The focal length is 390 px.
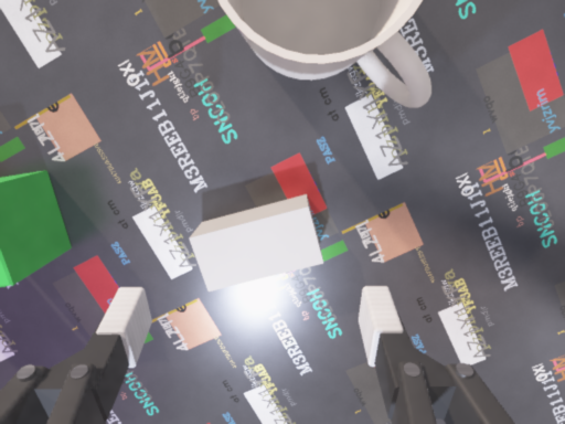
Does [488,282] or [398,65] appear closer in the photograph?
[398,65]

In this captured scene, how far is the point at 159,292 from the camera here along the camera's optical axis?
28.6cm

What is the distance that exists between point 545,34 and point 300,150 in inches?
6.40

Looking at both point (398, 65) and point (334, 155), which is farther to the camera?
point (334, 155)

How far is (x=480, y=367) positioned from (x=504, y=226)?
0.11 meters

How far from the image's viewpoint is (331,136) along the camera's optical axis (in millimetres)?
252

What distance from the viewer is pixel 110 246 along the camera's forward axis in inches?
10.91

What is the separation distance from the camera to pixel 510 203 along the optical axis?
10.26 inches

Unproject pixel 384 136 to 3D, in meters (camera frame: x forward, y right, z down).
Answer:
(0.251, 0.066, -0.049)

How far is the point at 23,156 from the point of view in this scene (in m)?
0.26

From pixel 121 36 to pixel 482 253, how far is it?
0.28 meters

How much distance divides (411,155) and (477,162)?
4.4 centimetres

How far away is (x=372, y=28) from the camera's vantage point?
0.23 m

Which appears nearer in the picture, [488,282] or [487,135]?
[487,135]

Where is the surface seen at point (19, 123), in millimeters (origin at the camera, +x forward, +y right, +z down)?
(256, -174, -59)

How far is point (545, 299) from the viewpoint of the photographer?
27.9 centimetres

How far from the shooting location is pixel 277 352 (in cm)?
29.6

